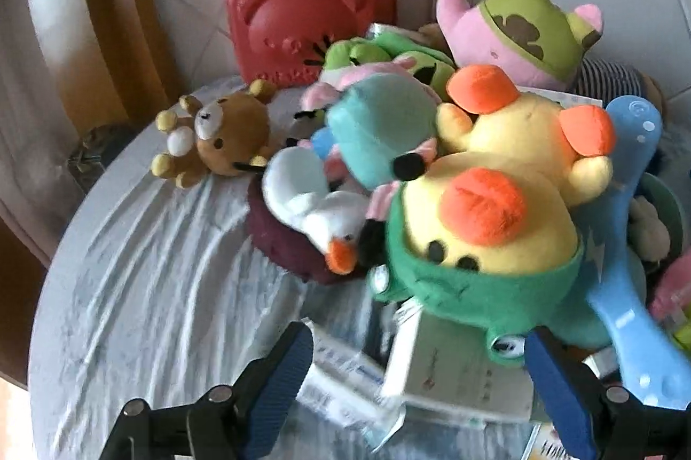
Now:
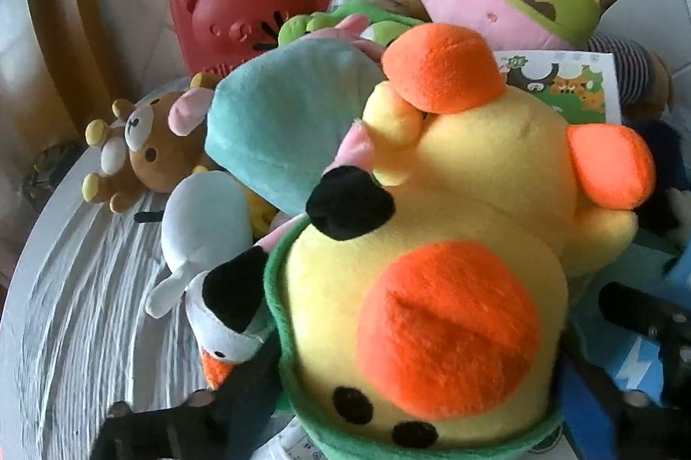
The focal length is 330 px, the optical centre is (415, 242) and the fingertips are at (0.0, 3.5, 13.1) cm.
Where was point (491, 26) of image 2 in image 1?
[493, 62]
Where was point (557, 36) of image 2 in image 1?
[544, 71]
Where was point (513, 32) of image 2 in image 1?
[510, 68]
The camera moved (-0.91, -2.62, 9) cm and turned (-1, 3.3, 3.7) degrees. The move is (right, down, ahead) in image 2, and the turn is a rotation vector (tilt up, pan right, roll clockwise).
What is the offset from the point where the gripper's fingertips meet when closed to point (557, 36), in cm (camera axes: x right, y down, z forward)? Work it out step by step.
Match in image 1: (544, 71)
Lens distortion: too large to triangulate
Estimated depth ≈ 21.8 cm
Right of the camera ≈ 11.9 cm
Down from the camera ≈ -17.2 cm
From the fingertips = (right, down, depth) − fingertips = (11.9, -17.2, 21.8) − (0.0, 3.5, 13.1) = (11.9, -20.7, 8.7) cm
Between the fingers? no
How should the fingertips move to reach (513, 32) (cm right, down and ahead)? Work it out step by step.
Match in image 1: (510, 68)
Lens distortion: too large to triangulate
Estimated depth ≈ 22.7 cm
Right of the camera ≈ 8.2 cm
Down from the camera ≈ -17.6 cm
From the fingertips = (right, down, depth) − fingertips = (8.2, -17.6, 22.7) − (0.0, 3.5, 13.1) = (8.2, -21.1, 9.6) cm
Between the fingers? no
